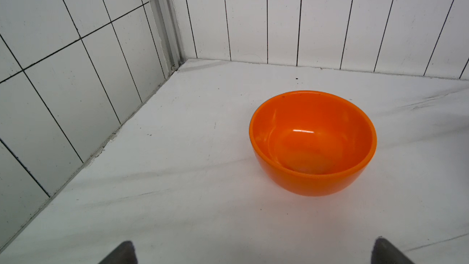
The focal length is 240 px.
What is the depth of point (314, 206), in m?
0.22
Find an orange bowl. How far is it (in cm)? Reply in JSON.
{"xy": [312, 135], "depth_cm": 26.6}
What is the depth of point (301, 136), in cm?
26.8
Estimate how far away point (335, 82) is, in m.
0.38
